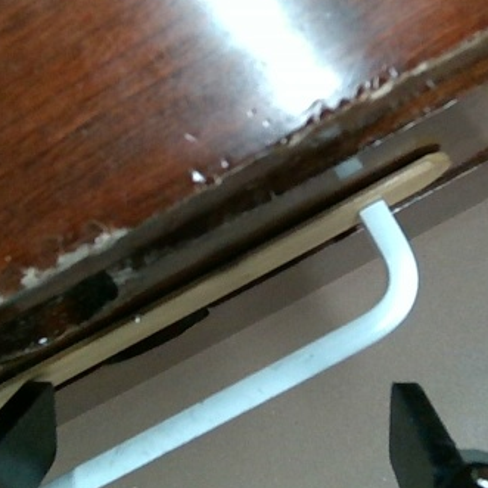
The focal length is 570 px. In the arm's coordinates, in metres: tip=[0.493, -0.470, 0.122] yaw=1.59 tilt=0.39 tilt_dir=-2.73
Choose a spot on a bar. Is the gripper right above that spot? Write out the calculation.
Bar: pixel (185, 423)
Where the gripper would land: (222, 412)
Error right in the image ~ -0.005 m
Error up in the image ~ 0.000 m
Image right, in the arm's axes = (cos(yaw), sin(yaw)) = (cos(1.59), sin(1.59)) = (-0.019, 1.000)
Image up, in the arm's axes = (-sin(yaw), cos(yaw)) = (-1.000, -0.019)
Move = error right * image right + error up * image up = -0.005 * (-0.019, 1.000) + 0.000 * (-1.000, -0.019) = (0.000, -0.005) m
Target = tip + move = (0.493, -0.470) + (0.000, -0.005) = (0.493, -0.475) m
Length of the move = sqrt(0.000**2 + (-0.005)**2) = 0.005 m
Lined up (within 0.02 m)? 0.005 < 0.02, so yes
